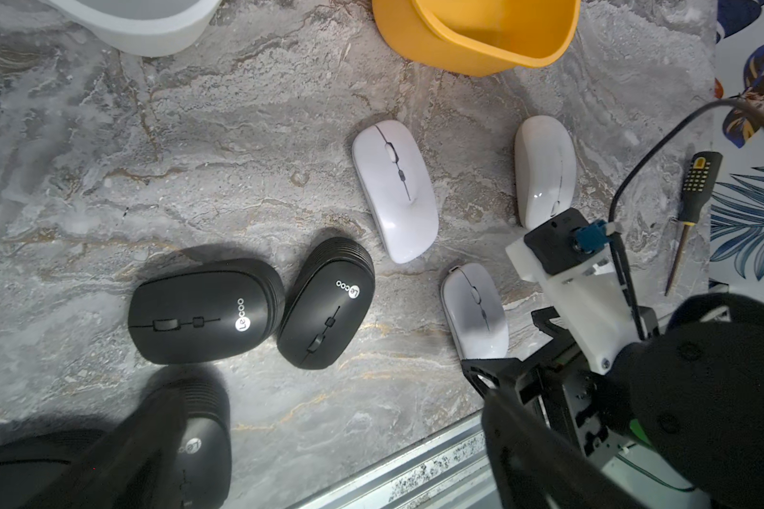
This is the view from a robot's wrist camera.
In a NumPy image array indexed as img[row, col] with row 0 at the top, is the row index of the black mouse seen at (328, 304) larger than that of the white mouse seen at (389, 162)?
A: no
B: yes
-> B
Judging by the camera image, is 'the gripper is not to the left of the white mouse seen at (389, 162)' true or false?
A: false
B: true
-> A
